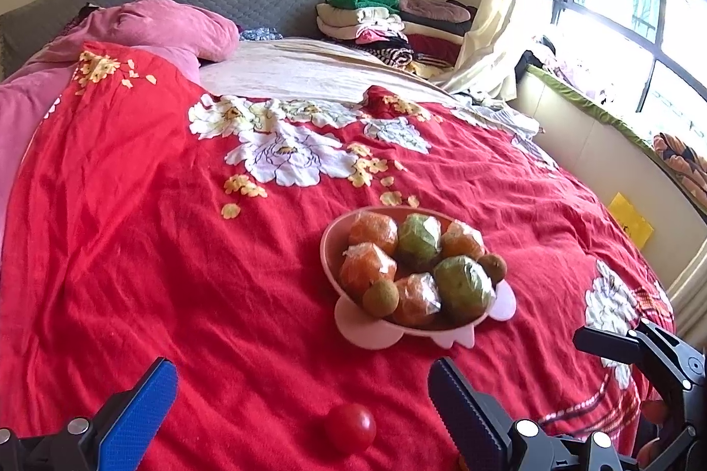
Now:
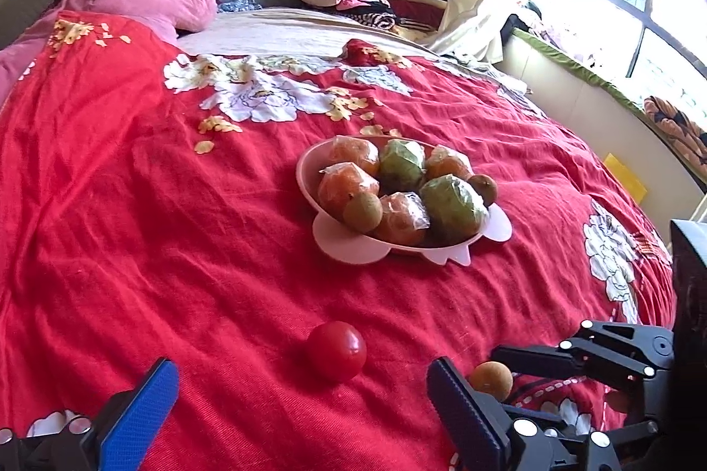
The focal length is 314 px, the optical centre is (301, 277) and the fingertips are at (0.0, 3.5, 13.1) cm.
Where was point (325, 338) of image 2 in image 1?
[341, 417]
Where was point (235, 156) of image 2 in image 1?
[260, 226]
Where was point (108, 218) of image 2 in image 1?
[137, 280]
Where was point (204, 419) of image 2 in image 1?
out of view
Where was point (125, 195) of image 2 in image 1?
[153, 257]
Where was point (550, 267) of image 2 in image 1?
[548, 340]
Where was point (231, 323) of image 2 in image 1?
[258, 399]
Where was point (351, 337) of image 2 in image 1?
[364, 417]
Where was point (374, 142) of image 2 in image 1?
[394, 217]
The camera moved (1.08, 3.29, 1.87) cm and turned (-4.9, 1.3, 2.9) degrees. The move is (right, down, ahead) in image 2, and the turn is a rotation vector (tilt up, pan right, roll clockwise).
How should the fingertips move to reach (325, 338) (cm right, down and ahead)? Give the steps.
Same point in image 1: (341, 417)
Lens distortion: too large to triangulate
Estimated depth ≈ 14.2 cm
Right of the camera = (x - centre x) × depth / focal length = (325 - 301) × 14.2 / 314 = 1.1 cm
Down from the camera = (y - centre y) × depth / focal length = (338 - 277) × 14.2 / 314 = 2.8 cm
Offset = (right, down, depth) - fingertips = (1.1, 2.8, 14.2) - (0.0, 3.5, 13.1) = (1.1, -0.7, 1.1) cm
Between the fingers? maybe
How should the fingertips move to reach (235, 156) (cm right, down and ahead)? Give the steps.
Same point in image 1: (260, 226)
Lens distortion: too large to triangulate
Estimated depth ≈ 22.8 cm
Right of the camera ≈ -5.2 cm
Down from the camera ≈ -9.4 cm
Offset = (right, down, depth) - fingertips = (-5.2, -9.4, 22.8) - (0.0, 3.5, 13.1) = (-5.2, -12.9, 9.7) cm
Between the fingers? no
